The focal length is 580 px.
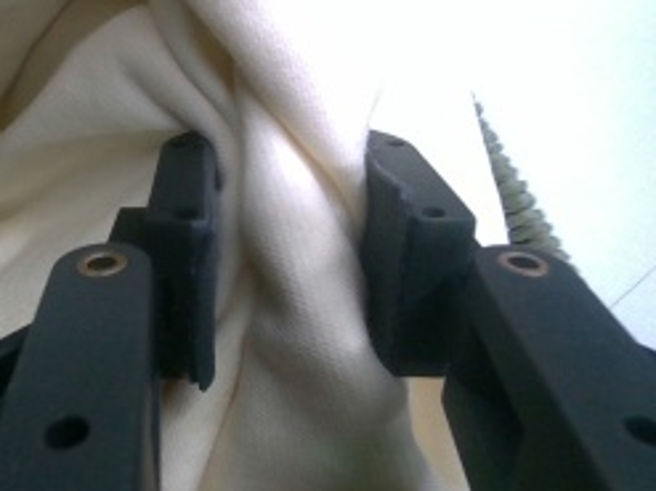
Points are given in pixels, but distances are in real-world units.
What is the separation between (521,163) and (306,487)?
263 millimetres

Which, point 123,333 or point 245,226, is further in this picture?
point 245,226

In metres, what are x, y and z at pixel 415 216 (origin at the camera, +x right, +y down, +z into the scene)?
(0.012, -0.004, 0.084)

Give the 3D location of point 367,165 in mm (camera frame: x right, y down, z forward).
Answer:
(6, -13, 97)

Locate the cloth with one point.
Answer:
(81, 88)

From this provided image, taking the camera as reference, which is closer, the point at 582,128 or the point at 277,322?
the point at 277,322

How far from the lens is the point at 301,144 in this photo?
0.10 m

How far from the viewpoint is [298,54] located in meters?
0.09

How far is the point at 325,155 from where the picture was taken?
0.10m

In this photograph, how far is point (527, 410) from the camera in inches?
2.69

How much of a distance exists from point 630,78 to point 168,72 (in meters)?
0.39

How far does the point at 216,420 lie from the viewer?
0.318 feet

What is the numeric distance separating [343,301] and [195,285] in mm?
25

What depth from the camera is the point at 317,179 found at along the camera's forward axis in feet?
0.31

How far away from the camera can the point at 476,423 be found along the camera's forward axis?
3.27 inches

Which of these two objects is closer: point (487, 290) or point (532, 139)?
point (487, 290)

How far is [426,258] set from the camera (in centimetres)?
8.7
